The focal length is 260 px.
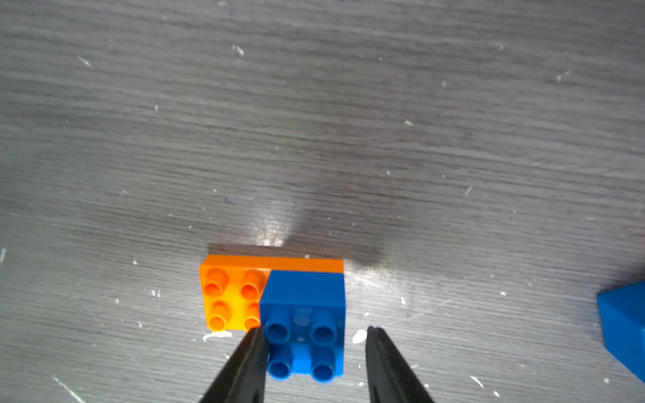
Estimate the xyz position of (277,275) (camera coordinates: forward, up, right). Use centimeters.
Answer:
(10.3, -2.7, -1.8)

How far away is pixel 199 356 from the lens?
0.466 ft

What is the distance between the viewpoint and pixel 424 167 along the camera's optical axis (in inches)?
4.00

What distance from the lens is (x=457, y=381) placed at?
13.4 centimetres

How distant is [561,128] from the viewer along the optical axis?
0.093 metres

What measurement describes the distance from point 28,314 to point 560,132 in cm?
26.4

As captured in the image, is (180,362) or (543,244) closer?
(543,244)

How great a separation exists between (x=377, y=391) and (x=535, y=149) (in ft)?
0.329

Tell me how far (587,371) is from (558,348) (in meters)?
0.021

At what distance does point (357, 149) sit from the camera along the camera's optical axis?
101 mm

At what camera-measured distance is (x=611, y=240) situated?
0.344ft

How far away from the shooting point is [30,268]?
132mm

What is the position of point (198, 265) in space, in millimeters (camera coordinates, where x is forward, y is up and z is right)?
(124, -28, -59)

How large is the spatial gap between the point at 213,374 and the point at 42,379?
0.351 feet

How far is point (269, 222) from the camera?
0.114m

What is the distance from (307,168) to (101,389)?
0.578 ft

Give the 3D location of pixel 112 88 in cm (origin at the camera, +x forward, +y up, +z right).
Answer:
(10.1, 4.2, -8.3)

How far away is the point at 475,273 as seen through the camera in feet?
0.375

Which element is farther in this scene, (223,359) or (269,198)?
(223,359)

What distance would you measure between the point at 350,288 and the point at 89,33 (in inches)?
5.59

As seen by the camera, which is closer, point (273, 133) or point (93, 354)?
point (273, 133)
